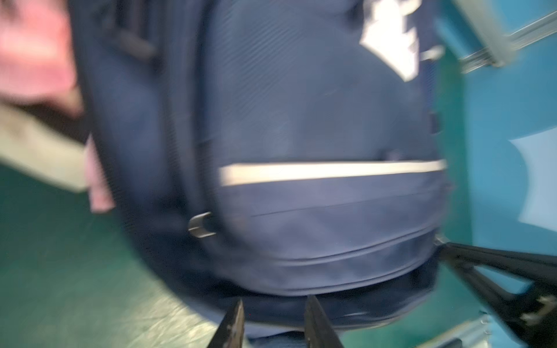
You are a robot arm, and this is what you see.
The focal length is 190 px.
Looking through the wrist camera, do I go up or down to face the pack head-on? Reply in plain English.
Answer: Up in the wrist-cam view.
What's the depth of the pack in this frame? Reply in plain English.
Answer: The camera is 0.104 metres from the pack.
